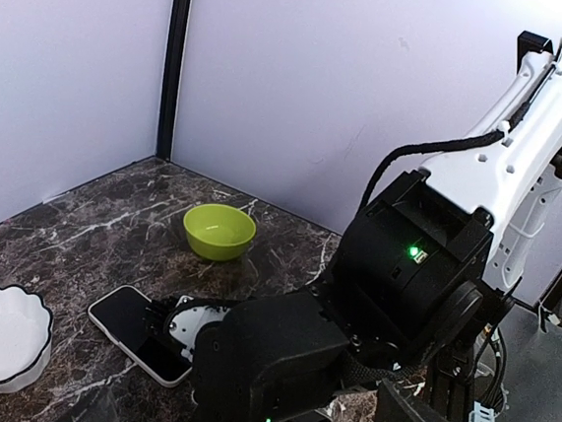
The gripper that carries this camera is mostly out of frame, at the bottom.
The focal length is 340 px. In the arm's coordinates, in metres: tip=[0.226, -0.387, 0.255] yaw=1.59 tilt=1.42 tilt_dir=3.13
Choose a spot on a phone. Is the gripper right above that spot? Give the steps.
Phone: pixel (119, 314)
Where the gripper would land: below the picture
Gap right in the picture: about -0.116 m
Gap up in the picture: about 0.225 m
Picture right, in the arm's axes = (cos(yaw), sin(yaw)) = (cos(1.59), sin(1.59)) = (-0.019, 1.000)
Picture up, in the arm's axes = (-sin(yaw), cos(yaw)) = (-1.000, -0.019)
Move = gap right * picture right + gap up * picture up = -0.116 * (-0.019, 1.000) + 0.225 * (-1.000, -0.019) = (-0.223, -0.120) m
New position = tip + move = (0.226, -0.387) + (-0.223, -0.120) = (0.003, -0.507) m
Length of the move = sqrt((-0.223)^2 + (-0.120)^2) = 0.253 m
Lined up (within 0.02 m)? 0.253 >= 0.02, so no
